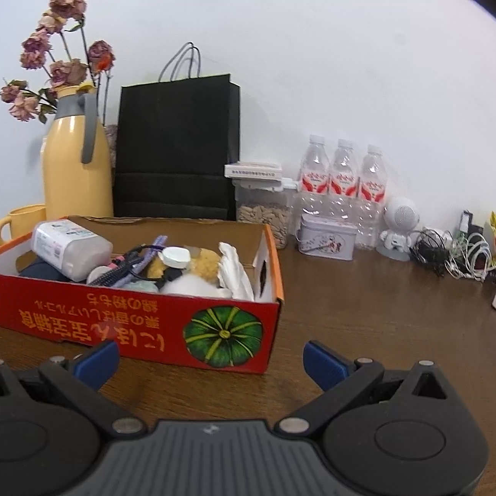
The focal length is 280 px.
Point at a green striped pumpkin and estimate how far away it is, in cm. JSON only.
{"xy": [221, 336], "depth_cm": 20.7}
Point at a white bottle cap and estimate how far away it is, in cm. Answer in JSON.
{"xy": [176, 257], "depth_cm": 26.8}
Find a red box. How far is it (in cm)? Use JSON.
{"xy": [155, 327], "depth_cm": 21.2}
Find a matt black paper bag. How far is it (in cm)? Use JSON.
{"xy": [178, 129], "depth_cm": 50.1}
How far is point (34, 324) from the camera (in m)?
0.236
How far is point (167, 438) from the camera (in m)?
0.051
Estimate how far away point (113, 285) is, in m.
0.249
